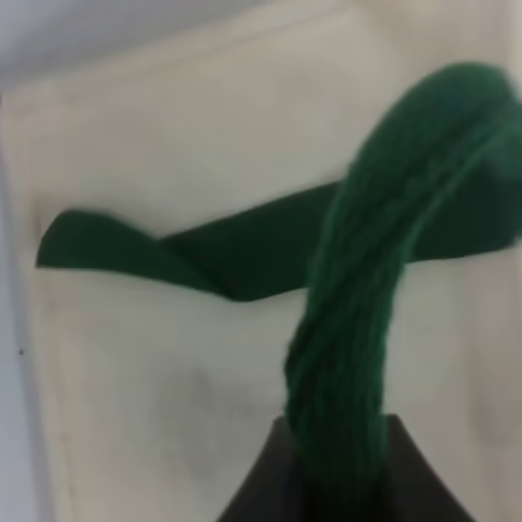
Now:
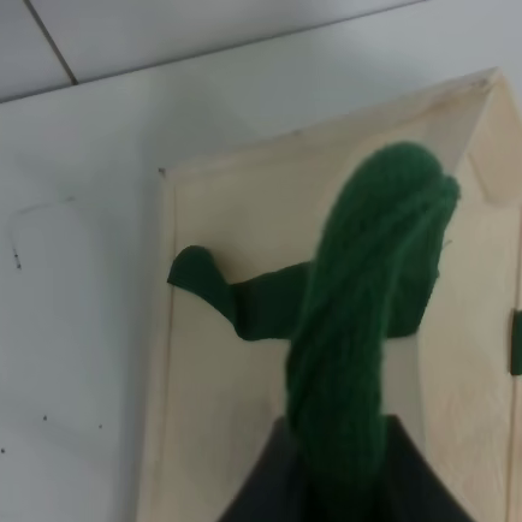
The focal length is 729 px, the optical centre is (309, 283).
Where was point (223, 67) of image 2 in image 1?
out of view
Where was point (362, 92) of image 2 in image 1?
out of view
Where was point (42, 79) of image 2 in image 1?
out of view
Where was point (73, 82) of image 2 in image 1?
out of view
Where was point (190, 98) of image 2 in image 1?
out of view
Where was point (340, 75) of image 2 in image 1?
out of view
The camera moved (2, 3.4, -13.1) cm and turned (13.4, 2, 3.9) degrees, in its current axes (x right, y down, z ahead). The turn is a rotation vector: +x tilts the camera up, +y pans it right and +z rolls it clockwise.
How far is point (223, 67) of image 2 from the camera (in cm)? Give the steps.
In image 1: out of view, so can't triangulate
Estimated depth: about 50.4 cm
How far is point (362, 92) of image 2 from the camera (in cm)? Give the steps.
In image 1: out of view, so can't triangulate
Estimated depth: about 49.7 cm
